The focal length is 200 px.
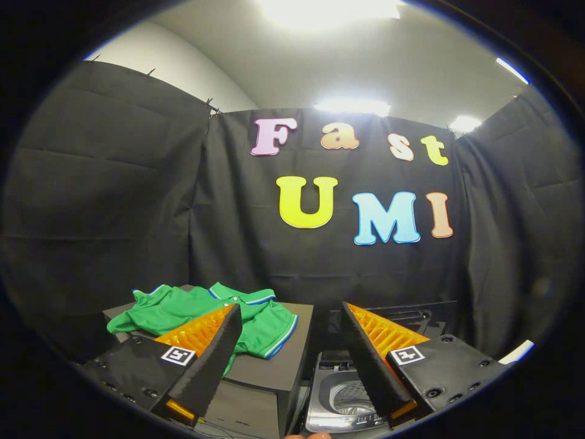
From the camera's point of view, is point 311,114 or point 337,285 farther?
point 311,114

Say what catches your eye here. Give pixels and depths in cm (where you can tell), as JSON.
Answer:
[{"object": "green polo shirt", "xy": [186, 311], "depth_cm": 30.4}, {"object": "dark box-like stand", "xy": [272, 365], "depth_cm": 20.5}, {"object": "washing machine", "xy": [344, 396]}, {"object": "white strip", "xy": [517, 353]}]

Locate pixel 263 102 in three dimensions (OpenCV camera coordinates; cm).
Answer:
(-41.7, -191.9, 236.9)

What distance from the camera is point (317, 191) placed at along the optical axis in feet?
3.458

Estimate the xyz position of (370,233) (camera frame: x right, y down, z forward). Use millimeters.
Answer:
(401, 81, 966)

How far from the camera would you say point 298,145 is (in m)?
1.109

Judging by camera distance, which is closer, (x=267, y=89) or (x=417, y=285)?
(x=417, y=285)

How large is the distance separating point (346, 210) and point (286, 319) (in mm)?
789

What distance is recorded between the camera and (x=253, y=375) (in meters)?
0.177

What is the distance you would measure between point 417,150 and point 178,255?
155.0cm

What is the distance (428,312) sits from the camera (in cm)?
35.7

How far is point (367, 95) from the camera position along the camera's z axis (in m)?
1.996

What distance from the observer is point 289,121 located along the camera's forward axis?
44.70 inches

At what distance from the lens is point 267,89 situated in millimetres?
2078

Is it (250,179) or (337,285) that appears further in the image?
(250,179)

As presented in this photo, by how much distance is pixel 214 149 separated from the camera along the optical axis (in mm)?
1054

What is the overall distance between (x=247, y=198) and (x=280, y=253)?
1.212 feet

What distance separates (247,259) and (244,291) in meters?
0.199
